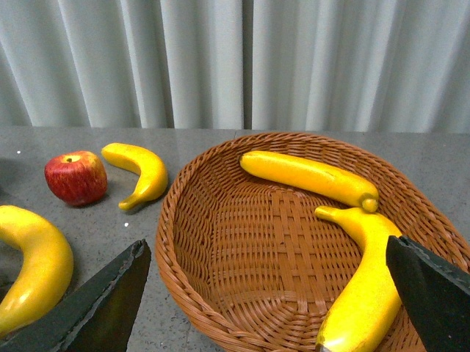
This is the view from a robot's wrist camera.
To bring the jaws onto the wicker basket @ (x=255, y=269) vertically in the wrist view, the gripper should travel 15 centimetres down.
For the fingers to line up with the larger banana @ (x=327, y=180), the hand should shift 10 centimetres to the right.
For alignment with the small banana @ (x=136, y=159), the direction of travel is left.
The separation between the fingertips and the red apple @ (x=76, y=175) measures 33 centimetres.
For the fingertips to be even with the larger banana @ (x=327, y=180), the arm must advance 23 centimetres.
